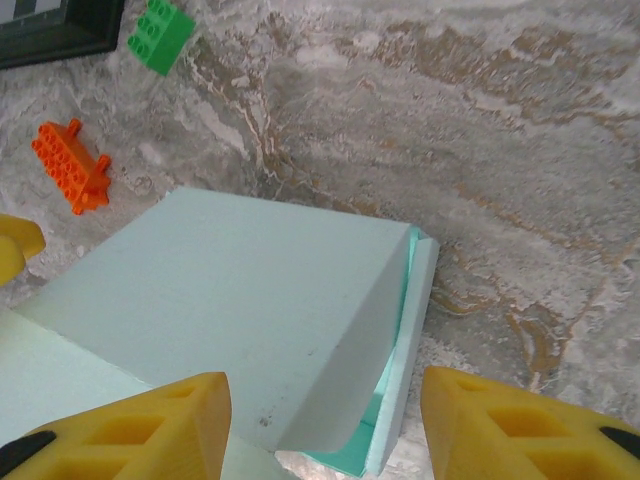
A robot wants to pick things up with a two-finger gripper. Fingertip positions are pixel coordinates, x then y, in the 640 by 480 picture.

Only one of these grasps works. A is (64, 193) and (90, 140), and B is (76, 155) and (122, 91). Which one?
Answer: A

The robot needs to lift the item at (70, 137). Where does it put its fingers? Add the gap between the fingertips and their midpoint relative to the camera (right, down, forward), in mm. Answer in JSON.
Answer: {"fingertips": [[58, 191], [94, 144]], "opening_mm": 63, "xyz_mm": [-220, -64, 347]}

